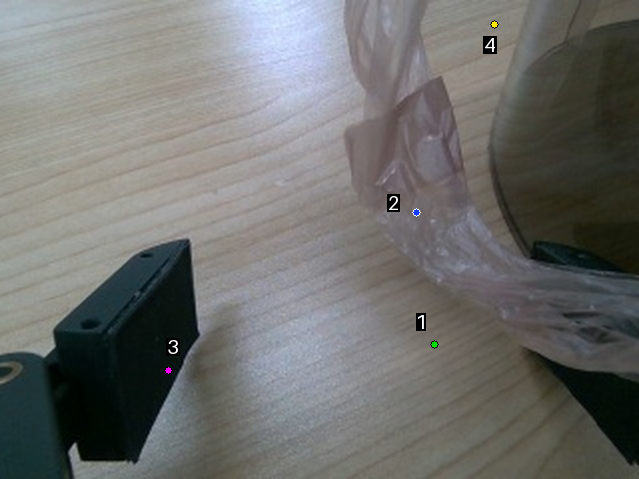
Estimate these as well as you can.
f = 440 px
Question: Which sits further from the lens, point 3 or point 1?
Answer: point 1

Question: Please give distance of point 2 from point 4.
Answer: ~10.3 centimeters

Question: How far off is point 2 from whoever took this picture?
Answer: ~10.5 centimeters

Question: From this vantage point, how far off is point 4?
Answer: ~16.2 centimeters

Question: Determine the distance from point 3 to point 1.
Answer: ~6.1 centimeters

